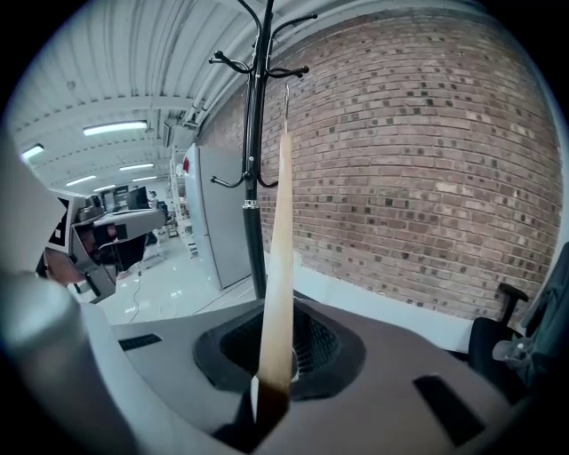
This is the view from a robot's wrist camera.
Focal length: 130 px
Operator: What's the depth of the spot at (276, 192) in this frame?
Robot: Looks like 1230 mm.
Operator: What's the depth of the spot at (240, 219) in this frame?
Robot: Looks like 1437 mm.
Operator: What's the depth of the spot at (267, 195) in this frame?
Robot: Looks like 1319 mm.
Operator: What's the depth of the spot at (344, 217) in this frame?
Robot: Looks like 855 mm.
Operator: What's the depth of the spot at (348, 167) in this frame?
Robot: Looks like 757 mm.
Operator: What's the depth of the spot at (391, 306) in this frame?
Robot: Looks like 710 mm.
